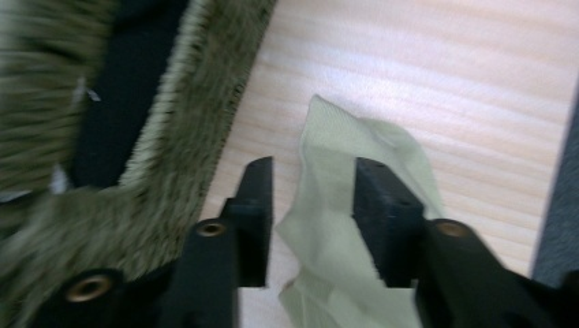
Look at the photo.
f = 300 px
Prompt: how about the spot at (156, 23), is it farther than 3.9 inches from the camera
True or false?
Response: True.

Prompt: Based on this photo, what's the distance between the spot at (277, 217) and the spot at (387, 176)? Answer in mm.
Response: 84 millimetres.

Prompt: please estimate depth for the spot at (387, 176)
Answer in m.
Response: 0.087 metres.

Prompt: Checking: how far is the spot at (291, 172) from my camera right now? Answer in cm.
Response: 16.0 centimetres.

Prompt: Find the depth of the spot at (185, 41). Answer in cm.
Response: 9.9 centimetres.

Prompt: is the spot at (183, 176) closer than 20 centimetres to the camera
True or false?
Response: True.

